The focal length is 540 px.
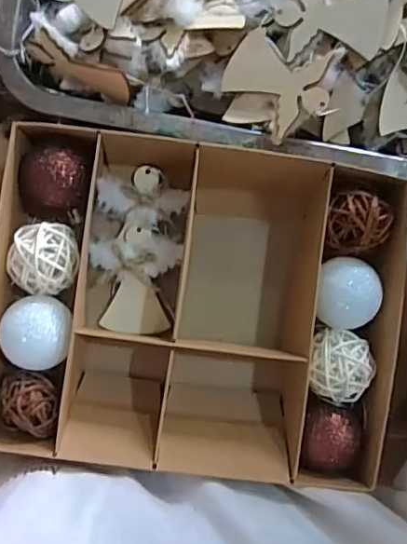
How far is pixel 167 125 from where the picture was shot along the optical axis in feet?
1.019

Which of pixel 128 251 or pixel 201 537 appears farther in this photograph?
pixel 128 251

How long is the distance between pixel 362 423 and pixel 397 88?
0.195 meters

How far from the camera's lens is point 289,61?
310mm

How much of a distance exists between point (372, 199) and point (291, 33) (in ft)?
0.352

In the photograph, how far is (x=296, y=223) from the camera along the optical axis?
0.317 meters

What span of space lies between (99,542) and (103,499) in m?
0.027

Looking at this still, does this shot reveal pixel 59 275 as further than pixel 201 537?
Yes

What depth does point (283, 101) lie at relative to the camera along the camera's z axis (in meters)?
0.306

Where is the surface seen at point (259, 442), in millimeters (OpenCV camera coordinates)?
(31, 93, 296)

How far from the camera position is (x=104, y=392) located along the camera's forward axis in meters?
0.306

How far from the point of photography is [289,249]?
31.9 centimetres

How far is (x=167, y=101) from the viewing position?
0.339 meters

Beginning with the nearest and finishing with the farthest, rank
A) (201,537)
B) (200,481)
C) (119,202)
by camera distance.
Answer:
(201,537)
(200,481)
(119,202)

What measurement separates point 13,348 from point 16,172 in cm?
9.1

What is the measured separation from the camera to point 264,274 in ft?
1.051

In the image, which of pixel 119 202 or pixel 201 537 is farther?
pixel 119 202

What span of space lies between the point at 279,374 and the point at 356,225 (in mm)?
96

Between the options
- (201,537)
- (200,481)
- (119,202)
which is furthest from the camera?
(119,202)

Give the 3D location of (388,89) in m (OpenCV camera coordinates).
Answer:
(0.109, -0.107, 0.321)

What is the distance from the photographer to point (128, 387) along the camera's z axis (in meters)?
0.310

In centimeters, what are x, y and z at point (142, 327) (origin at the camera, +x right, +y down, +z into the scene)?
(-3.5, 3.2, 31.1)

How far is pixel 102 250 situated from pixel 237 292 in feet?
0.267
